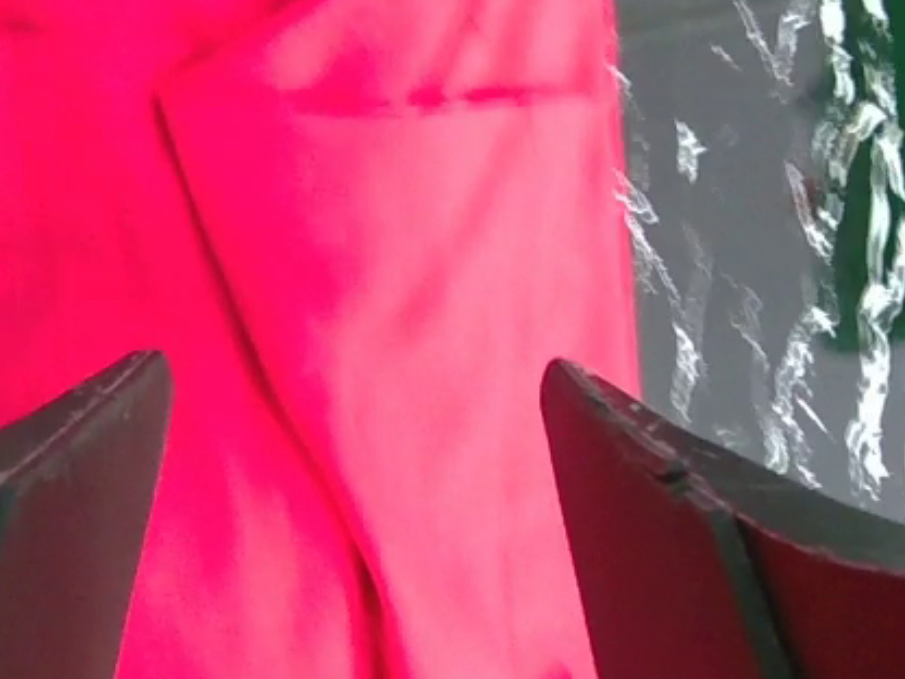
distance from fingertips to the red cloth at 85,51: 3.1 in.
